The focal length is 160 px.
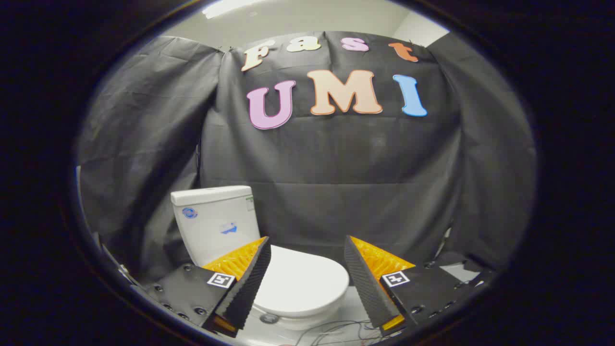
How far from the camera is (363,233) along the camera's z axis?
27.60 inches

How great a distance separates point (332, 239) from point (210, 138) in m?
0.965

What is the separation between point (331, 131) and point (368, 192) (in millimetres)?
364

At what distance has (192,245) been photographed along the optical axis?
1.151 ft

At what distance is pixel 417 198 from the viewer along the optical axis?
64.7 cm

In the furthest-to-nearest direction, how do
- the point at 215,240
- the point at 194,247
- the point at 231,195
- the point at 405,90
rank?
the point at 405,90
the point at 231,195
the point at 215,240
the point at 194,247

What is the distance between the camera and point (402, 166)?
650 mm

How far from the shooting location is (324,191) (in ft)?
2.347

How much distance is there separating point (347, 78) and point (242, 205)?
2.735 ft

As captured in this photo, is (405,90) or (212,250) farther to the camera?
(405,90)

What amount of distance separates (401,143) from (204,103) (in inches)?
46.46

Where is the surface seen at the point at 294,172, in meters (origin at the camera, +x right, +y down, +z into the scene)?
(-0.079, -0.035, 0.736)

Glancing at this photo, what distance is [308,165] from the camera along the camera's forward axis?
720 mm

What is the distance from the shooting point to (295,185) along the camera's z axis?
73.7 centimetres

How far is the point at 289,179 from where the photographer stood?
2.429ft

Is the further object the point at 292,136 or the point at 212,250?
the point at 292,136

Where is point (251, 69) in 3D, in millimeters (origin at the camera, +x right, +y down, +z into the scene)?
(-390, -815, 723)

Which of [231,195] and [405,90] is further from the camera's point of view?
[405,90]

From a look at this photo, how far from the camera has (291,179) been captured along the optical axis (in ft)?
2.425

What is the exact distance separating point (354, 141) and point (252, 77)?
2.520ft

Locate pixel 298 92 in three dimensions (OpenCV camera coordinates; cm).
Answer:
(-6.5, -50.3, 68.1)

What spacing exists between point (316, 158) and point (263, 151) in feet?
0.919

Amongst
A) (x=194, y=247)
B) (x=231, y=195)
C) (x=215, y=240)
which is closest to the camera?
(x=194, y=247)
